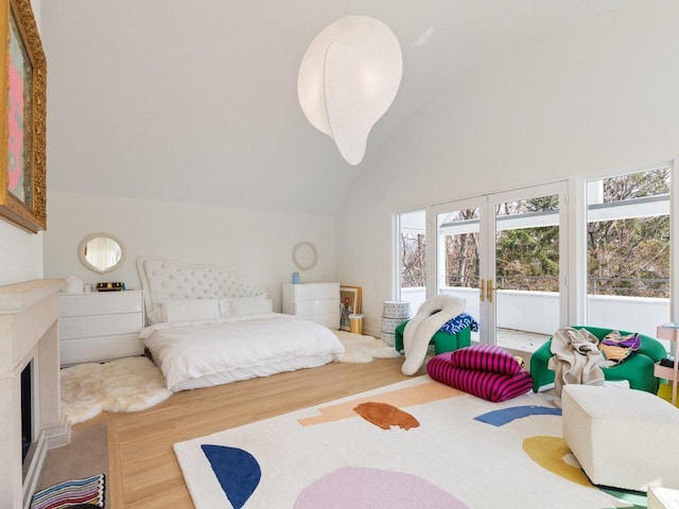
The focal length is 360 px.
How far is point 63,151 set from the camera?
4.15 metres

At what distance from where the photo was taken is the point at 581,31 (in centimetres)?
340

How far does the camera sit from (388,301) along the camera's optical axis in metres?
5.18

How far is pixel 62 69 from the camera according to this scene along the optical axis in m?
3.37

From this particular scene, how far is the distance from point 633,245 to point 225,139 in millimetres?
4649

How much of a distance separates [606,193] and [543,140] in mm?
798

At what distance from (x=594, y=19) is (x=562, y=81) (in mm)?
537

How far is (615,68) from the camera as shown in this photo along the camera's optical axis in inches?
125

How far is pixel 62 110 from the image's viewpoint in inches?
147

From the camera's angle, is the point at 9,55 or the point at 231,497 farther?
the point at 231,497

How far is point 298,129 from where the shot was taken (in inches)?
195

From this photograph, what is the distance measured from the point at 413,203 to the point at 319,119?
3353mm

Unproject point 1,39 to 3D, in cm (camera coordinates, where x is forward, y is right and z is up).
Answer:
(115, -109, 69)

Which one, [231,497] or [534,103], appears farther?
[534,103]

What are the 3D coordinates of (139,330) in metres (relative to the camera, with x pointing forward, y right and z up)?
(4.63, -2.60, -0.99)

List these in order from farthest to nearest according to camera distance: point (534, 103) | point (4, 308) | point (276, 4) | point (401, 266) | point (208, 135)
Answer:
1. point (401, 266)
2. point (208, 135)
3. point (534, 103)
4. point (276, 4)
5. point (4, 308)

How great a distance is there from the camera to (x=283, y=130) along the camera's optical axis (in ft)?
16.0

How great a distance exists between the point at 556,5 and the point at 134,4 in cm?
373

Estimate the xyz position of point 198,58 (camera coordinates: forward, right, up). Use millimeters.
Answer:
(3586, -1416, 1971)

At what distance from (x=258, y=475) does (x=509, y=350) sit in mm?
3241

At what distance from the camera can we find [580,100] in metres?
3.41

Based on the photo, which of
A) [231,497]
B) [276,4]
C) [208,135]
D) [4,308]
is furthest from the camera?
[208,135]

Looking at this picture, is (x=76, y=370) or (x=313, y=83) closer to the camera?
(x=313, y=83)
